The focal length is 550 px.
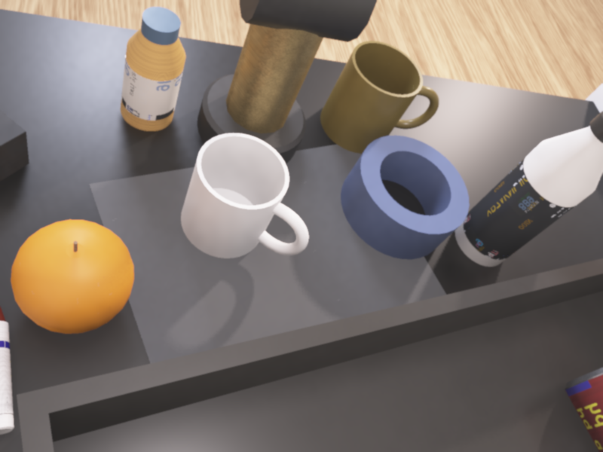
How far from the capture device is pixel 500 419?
1.541ft

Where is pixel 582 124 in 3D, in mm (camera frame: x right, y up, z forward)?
(395, 143, 774)

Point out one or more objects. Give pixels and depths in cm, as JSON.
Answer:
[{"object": "mug", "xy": [370, 105], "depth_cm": 53.5}, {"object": "bottle", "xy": [153, 71], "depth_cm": 45.3}]

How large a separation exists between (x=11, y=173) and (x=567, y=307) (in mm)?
538

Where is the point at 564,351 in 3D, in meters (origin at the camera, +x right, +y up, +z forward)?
(0.256, -0.122, 0.535)

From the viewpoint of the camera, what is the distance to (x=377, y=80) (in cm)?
59.8

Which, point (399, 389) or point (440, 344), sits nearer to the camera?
point (399, 389)

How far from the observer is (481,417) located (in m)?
0.465

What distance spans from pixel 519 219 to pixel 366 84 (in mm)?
189

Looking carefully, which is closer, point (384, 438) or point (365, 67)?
point (384, 438)

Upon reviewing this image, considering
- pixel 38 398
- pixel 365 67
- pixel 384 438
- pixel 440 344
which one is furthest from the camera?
pixel 365 67

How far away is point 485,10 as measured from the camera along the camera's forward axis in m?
2.368

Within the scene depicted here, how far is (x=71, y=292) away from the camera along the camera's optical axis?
0.343m

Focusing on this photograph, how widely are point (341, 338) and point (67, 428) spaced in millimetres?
181

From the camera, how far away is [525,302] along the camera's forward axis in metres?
0.498

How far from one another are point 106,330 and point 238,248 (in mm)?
120

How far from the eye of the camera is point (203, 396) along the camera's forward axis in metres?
0.385

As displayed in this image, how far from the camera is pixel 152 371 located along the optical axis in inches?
12.73
